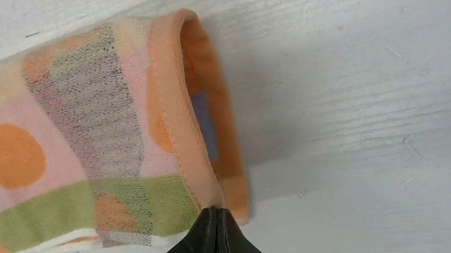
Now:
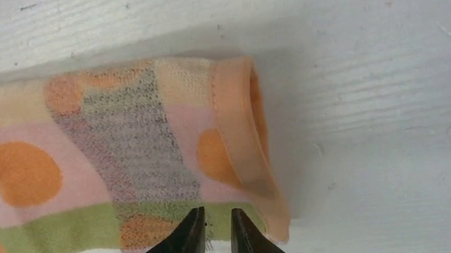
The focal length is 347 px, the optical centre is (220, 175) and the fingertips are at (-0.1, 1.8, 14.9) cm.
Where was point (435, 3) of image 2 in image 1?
[381, 27]
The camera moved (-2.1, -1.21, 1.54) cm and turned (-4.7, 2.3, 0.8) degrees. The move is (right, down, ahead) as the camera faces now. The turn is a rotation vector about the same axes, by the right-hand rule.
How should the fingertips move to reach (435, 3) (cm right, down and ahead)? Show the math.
Same point in image 1: (381, 27)
Lens distortion: small
Without the rotation = (381, 27) rotated by (4.7, -2.3, -0.8) degrees = (368, -7)
Shift in x = 368 - 435 = -67 px
Pixels from centre = 368 - 220 = 148 px
Depth = (focal length * move right - pixels from centre * move ahead) / shift = (347 * (-2.1) - 148 * 1.54) / (-67) = (-728.7 - 227.92) / (-67) = -956.62 / (-67) = 14.3 cm
Right of the camera ~ 9.0 cm
Down from the camera ~ -7.2 cm
From the fingertips = (right, down, depth) - fingertips = (9.0, -7.2, 14.3) - (-0.1, 1.8, 14.9) = (9.1, -9.0, -0.6) cm
If I closed now, would that point be between the fingertips? no
